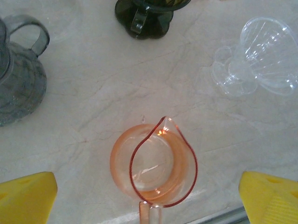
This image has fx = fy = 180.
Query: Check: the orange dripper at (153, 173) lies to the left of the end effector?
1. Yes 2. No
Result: 2
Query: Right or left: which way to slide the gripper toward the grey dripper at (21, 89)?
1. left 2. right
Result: 1
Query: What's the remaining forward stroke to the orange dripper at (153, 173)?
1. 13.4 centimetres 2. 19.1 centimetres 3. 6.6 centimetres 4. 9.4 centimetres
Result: 1
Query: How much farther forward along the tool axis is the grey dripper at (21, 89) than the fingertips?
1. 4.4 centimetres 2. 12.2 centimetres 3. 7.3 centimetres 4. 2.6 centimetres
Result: 2
